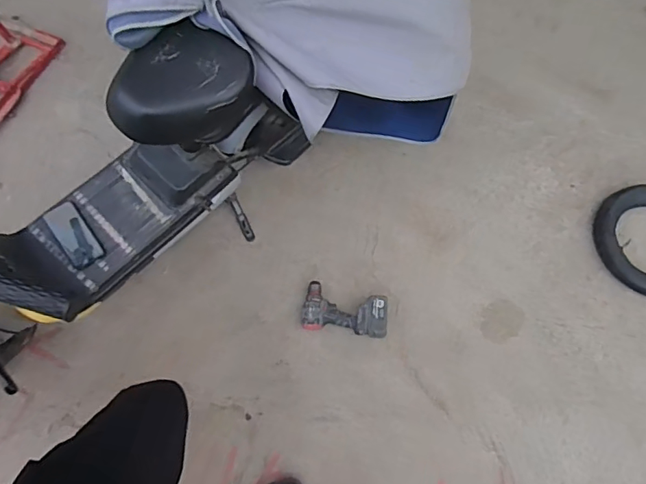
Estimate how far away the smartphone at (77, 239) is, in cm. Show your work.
Edge pixels: (55, 207), (92, 264)
Physical span parallel to the image plane ≈ 16.7 cm
Apparent span = √((92 - 55)² + (264 - 207)²) = 68 px
Focal length ≈ 500 px
Distance = focal length × physical span / apparent span = 500 × 16.7 / 68 = 122.8 cm
